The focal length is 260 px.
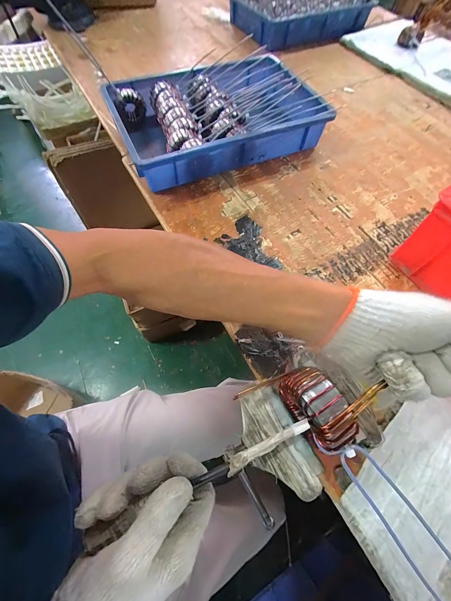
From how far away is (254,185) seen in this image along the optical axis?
56.3cm

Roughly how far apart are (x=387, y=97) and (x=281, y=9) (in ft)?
1.761

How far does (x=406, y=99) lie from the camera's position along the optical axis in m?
0.782

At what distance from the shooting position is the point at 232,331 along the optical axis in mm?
418

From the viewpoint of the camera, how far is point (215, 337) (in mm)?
1220

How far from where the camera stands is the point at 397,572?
0.968 feet

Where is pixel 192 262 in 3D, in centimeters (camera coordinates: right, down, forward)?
(-3.0, -3.4, 23.8)

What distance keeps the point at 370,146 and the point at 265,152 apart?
28.2cm

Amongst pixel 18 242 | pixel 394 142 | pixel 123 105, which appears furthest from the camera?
pixel 394 142

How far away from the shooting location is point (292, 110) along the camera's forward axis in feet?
1.861

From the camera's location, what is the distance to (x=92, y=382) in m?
1.121

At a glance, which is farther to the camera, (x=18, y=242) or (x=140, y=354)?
(x=140, y=354)

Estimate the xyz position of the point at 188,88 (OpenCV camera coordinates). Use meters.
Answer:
(-0.085, -0.491, 0.609)

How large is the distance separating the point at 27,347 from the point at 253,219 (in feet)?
3.923

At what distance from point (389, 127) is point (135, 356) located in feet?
3.940

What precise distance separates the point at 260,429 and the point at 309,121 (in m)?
0.593

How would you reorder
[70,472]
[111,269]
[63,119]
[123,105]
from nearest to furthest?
[111,269], [70,472], [123,105], [63,119]

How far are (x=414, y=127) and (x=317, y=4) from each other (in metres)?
0.699

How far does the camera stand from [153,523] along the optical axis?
20.0 centimetres

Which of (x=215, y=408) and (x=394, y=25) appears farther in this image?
(x=394, y=25)

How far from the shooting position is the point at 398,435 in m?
0.357

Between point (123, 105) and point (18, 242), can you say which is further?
point (123, 105)

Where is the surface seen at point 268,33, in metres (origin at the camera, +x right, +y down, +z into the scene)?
(0.141, -0.884, 0.871)
